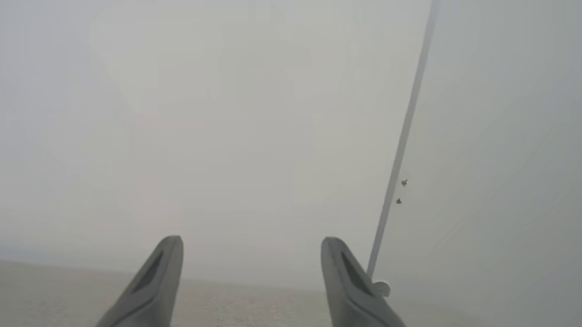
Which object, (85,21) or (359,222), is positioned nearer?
(85,21)

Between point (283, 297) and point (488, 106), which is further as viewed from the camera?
point (488, 106)

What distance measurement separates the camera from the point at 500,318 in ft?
2.705

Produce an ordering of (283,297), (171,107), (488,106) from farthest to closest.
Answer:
(488,106), (171,107), (283,297)

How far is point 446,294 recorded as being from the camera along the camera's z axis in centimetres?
79.2

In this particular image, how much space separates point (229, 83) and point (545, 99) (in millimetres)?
572

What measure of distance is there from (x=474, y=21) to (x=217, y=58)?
1.434 feet

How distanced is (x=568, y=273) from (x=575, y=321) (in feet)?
0.473

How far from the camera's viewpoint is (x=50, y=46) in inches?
19.92

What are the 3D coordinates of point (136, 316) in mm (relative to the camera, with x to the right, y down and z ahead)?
(-35, 35, 75)

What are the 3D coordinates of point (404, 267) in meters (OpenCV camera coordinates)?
(0.237, 0.222, 0.764)

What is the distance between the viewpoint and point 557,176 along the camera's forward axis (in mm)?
737

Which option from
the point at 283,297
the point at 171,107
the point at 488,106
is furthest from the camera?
the point at 488,106

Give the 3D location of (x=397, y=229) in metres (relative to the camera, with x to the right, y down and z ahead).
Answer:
(0.213, 0.136, 0.738)

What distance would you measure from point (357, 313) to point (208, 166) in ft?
1.750

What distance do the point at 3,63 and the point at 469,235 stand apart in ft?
2.956

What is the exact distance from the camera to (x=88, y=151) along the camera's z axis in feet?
1.817

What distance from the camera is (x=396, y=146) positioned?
618mm

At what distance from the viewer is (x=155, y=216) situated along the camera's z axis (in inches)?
23.59

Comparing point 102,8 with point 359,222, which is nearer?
point 102,8

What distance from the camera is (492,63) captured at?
0.664m

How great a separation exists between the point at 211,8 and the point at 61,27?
0.229 meters

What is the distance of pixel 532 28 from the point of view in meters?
0.654
